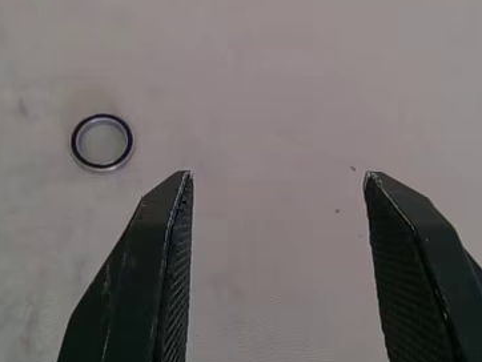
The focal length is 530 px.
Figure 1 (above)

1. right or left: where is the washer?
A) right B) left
B) left
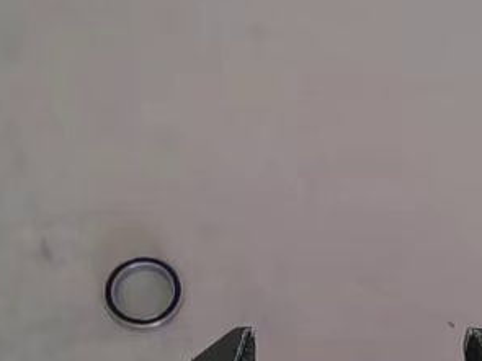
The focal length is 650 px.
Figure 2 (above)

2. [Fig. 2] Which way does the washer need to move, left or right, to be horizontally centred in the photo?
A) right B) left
A) right
